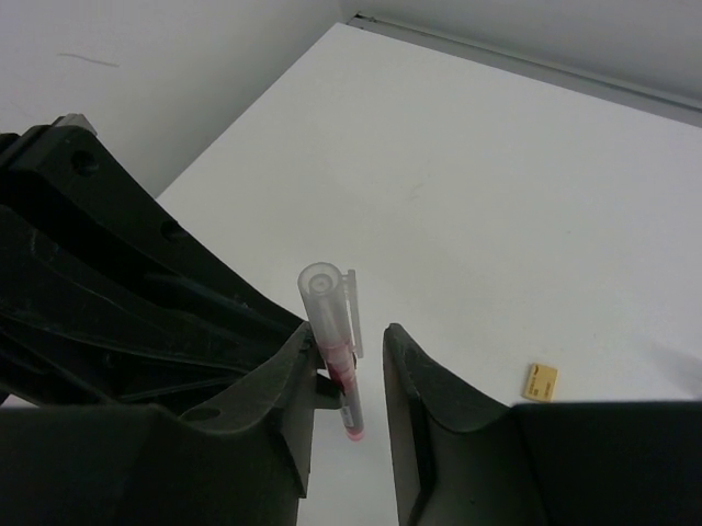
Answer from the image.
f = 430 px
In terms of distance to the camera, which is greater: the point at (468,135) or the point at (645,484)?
The point at (468,135), by depth.
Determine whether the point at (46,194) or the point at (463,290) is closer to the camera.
The point at (46,194).
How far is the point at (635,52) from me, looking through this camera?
20.6 inches.
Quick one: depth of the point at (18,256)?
It's about 4.2 inches away.
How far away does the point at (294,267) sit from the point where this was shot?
I'd estimate 20.8 inches.
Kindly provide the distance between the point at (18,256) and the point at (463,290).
Roughly 15.7 inches in a straight line.
